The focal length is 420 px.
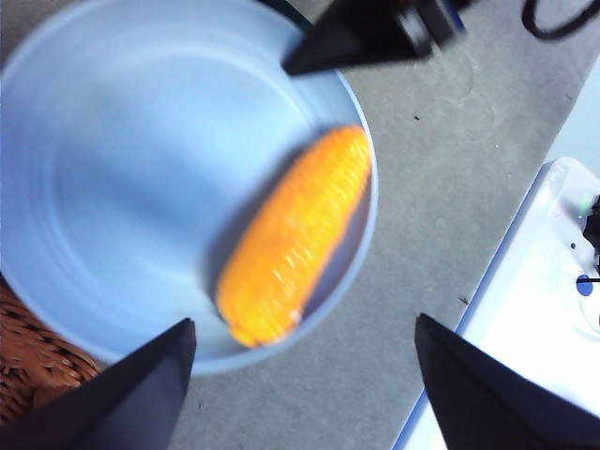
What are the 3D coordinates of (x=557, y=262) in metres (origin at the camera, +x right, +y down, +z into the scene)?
(0.230, 0.035, 0.395)

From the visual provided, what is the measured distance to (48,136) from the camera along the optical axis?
8.89 inches

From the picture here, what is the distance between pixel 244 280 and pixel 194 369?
0.054m

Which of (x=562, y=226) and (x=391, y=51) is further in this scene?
(x=562, y=226)

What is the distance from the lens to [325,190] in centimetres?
25.1

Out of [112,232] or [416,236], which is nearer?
[112,232]

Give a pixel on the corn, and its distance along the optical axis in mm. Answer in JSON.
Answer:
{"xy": [295, 240], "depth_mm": 244}

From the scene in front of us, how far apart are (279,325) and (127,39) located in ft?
0.599

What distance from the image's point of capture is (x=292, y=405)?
0.306 meters

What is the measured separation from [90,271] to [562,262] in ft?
1.278

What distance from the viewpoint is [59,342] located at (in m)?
0.217

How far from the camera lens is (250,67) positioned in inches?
10.53

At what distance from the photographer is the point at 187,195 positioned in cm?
25.6

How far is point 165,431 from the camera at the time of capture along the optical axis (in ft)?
0.336

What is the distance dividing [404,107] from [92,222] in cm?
27.1

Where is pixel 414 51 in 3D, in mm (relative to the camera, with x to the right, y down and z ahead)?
(53, -87, 212)

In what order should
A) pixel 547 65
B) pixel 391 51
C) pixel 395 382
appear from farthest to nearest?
pixel 547 65, pixel 395 382, pixel 391 51

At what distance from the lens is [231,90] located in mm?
267

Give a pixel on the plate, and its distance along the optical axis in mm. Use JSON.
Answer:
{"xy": [123, 187], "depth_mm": 242}
